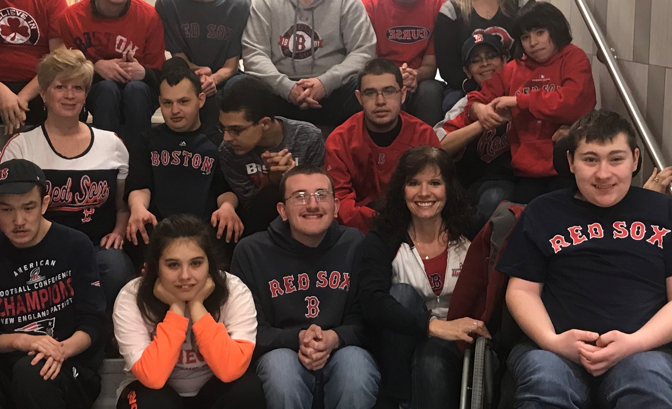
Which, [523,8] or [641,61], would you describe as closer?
[641,61]

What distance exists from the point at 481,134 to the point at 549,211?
1397mm

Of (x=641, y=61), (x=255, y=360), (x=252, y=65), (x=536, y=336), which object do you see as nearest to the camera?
(x=536, y=336)

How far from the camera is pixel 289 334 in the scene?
10.5ft

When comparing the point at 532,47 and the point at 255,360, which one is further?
the point at 532,47

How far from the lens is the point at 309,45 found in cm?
476

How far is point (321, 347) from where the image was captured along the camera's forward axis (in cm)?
314

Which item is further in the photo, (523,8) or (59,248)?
(523,8)

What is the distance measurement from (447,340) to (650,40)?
1482mm

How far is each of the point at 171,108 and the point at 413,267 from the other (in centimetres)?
117

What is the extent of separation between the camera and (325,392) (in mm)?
3142

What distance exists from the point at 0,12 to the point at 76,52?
0.82m

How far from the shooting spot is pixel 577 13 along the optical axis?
472 centimetres

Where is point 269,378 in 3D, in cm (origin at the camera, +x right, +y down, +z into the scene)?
(-21, 54, 309)

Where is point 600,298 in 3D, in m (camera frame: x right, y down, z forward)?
(0.71, 0.25, 2.70)

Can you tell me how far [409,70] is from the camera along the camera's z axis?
474 centimetres

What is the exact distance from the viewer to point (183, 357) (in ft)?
10.2

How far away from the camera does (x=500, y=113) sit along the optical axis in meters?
4.00

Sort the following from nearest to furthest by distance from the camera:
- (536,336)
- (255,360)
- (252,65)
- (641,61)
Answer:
1. (536,336)
2. (255,360)
3. (641,61)
4. (252,65)

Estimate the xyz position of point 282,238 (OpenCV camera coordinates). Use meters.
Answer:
(-0.18, 0.11, 3.36)

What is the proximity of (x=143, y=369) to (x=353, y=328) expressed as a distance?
687 mm

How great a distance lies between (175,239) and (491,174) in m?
1.61

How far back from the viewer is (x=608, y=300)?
106 inches
